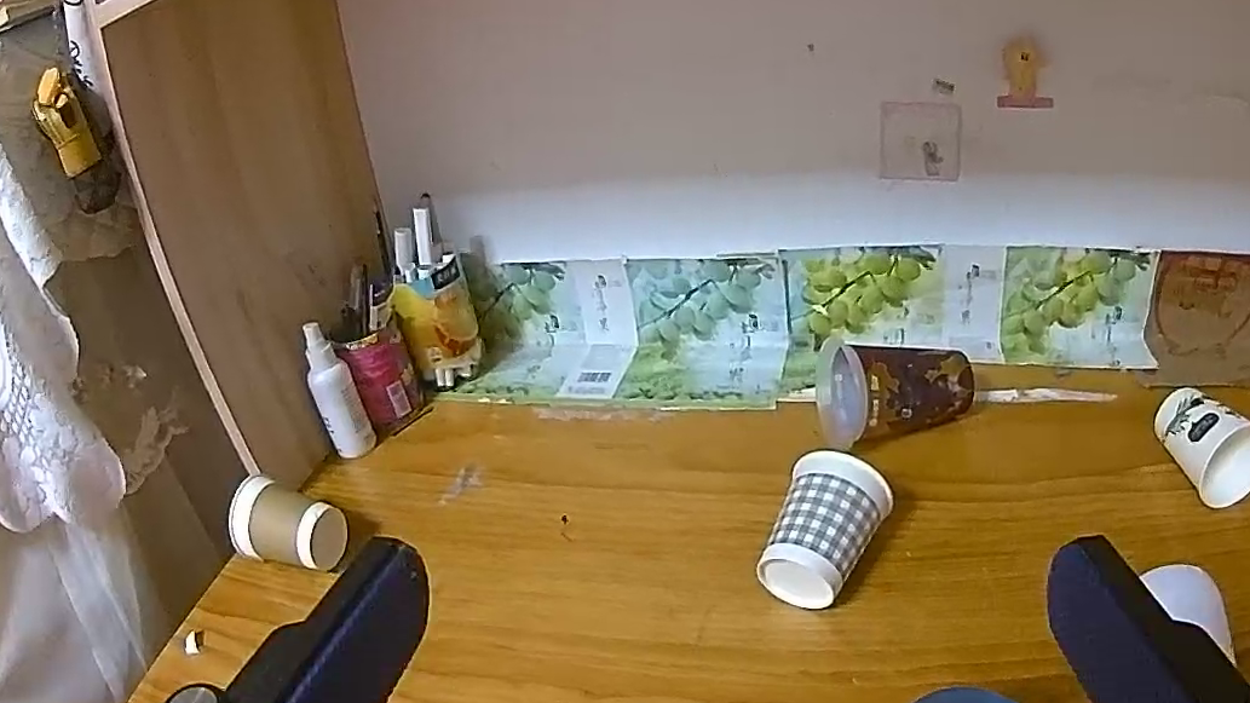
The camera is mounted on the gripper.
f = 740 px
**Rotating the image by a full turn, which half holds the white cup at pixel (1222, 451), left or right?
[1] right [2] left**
[1] right

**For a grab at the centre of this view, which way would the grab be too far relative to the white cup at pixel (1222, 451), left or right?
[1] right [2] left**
[2] left

